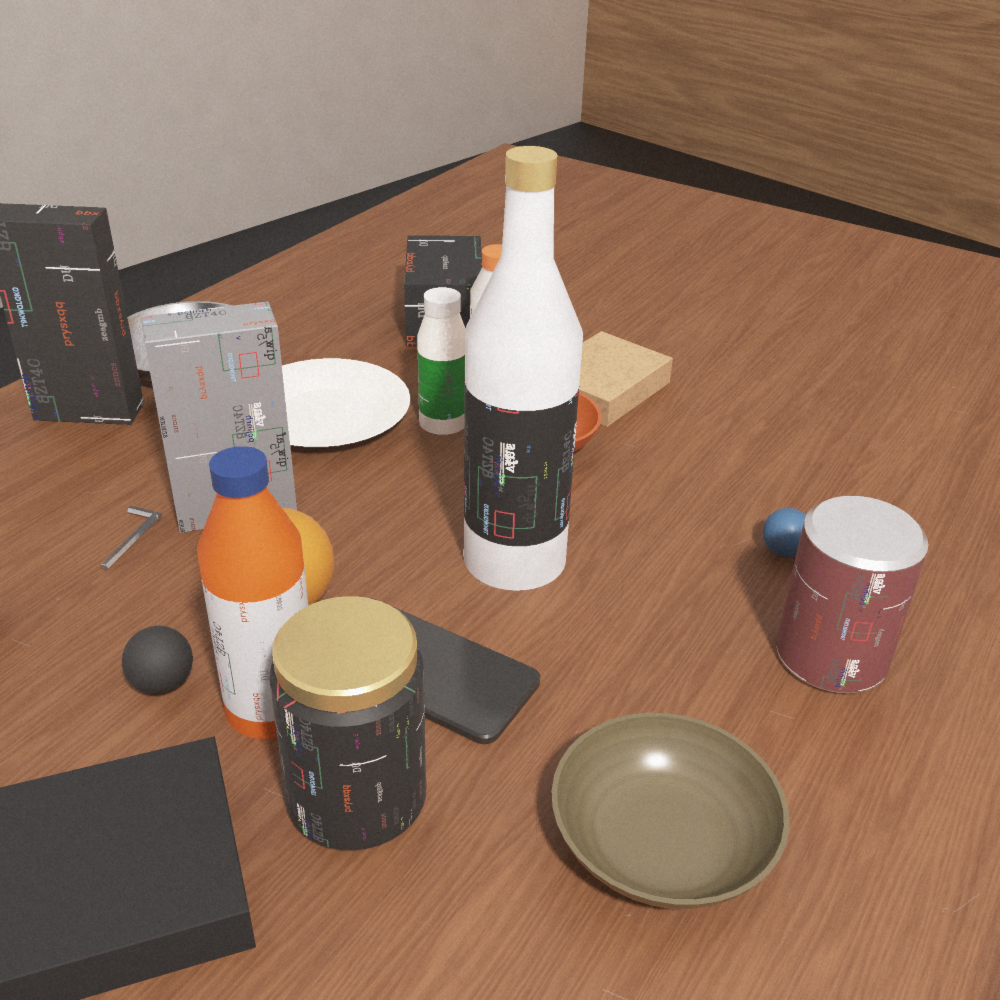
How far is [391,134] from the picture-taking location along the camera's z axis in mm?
3933

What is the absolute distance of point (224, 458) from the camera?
586 millimetres

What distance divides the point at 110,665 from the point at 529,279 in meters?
0.367

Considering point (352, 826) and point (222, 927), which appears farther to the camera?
point (352, 826)

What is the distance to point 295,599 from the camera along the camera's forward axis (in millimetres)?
623

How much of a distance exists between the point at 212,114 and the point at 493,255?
9.030ft

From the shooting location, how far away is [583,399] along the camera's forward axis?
948mm

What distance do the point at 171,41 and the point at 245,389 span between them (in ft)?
9.220

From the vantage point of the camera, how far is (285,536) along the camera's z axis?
604 millimetres

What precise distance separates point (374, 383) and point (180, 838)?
512 millimetres

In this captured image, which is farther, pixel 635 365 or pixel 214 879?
pixel 635 365

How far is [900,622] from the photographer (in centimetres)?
68.3

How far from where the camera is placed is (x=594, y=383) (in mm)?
973

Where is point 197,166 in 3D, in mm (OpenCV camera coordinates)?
(-939, -1035, 3412)

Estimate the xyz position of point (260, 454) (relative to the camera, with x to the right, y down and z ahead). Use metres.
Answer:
(-0.129, -0.024, 0.590)

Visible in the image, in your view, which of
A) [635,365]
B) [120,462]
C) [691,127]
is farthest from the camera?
[691,127]

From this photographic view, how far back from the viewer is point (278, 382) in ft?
2.569
